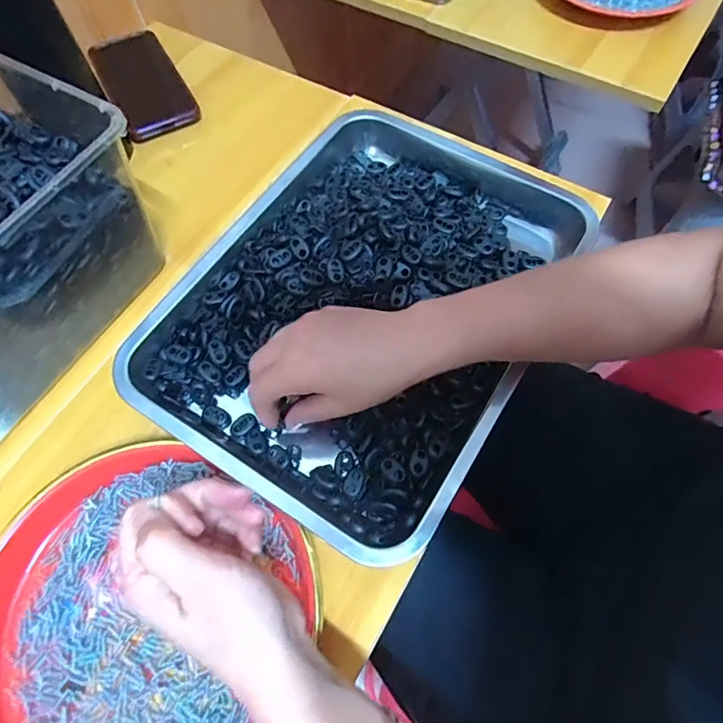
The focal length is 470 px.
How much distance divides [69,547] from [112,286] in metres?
0.208

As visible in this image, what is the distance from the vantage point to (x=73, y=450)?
0.437m

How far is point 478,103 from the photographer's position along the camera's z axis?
127.7cm

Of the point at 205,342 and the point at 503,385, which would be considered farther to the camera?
the point at 205,342

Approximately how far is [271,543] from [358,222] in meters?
0.262

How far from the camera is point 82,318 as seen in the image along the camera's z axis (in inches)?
15.20

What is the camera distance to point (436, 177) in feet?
1.561

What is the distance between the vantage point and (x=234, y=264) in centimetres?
41.7

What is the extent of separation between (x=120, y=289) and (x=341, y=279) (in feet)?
0.647

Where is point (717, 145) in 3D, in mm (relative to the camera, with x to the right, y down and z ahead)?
(673, -408, 893)

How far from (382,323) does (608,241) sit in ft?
3.477

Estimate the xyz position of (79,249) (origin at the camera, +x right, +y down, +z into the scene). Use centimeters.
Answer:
(-20.8, -8.2, 34.8)

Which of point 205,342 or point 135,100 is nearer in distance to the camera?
point 205,342

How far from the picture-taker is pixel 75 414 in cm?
43.9

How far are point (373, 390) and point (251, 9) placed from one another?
82.6 cm

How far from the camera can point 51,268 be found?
13.33 inches

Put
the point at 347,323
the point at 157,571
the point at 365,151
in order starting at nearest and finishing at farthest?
the point at 157,571 < the point at 347,323 < the point at 365,151

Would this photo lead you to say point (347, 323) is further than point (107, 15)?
No

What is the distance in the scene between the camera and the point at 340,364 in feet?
0.946

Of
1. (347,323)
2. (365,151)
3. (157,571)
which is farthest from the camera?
(365,151)

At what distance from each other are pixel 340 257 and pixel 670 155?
1347 mm

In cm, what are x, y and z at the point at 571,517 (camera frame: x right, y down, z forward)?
(17.4, 13.0, 39.3)

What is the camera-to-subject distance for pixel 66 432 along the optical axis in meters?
0.435
